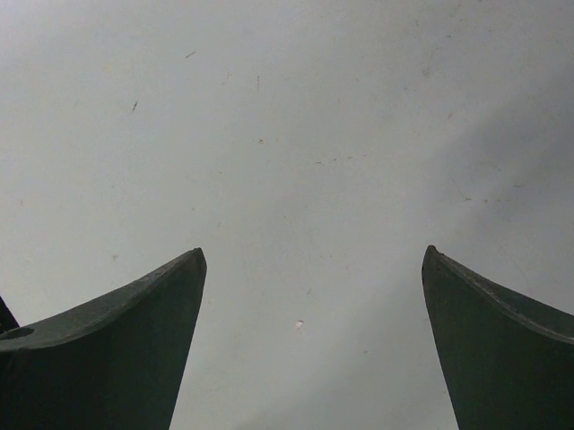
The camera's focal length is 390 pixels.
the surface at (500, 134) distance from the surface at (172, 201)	34 centimeters
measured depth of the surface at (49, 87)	35 centimeters
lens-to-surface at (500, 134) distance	39 centimeters
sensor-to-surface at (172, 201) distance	35 centimeters
